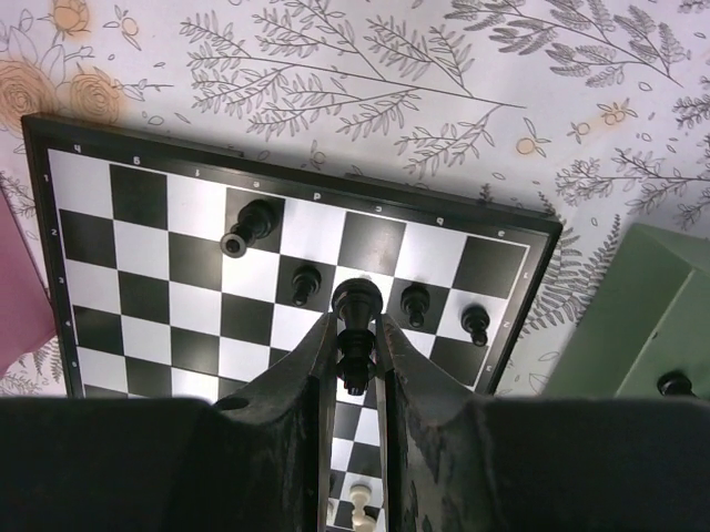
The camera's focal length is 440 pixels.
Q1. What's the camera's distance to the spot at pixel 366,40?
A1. 20.2 centimetres.

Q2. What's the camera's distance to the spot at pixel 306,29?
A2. 20.3 centimetres.

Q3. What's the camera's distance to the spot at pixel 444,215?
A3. 21.8 centimetres.

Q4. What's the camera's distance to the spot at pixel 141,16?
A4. 20.7 centimetres.

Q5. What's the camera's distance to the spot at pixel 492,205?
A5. 22.3 centimetres.

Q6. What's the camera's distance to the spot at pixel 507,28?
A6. 19.5 centimetres.

